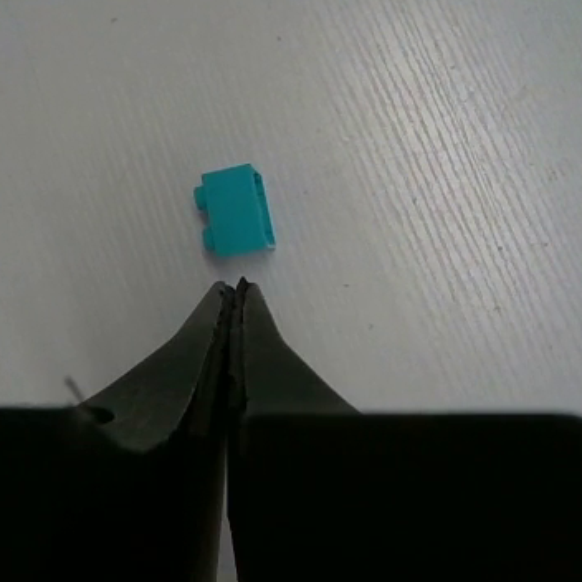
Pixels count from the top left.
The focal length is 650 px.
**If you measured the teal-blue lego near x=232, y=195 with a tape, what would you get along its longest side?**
~3.1 cm

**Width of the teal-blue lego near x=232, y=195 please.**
~2.2 cm

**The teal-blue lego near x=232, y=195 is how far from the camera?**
~23.7 cm

